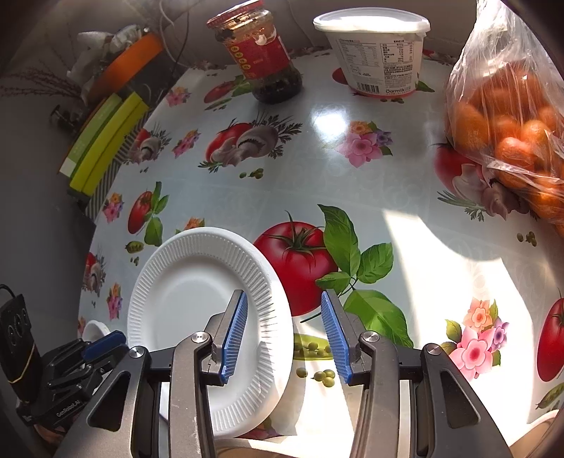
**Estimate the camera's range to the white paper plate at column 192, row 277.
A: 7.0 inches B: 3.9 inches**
A

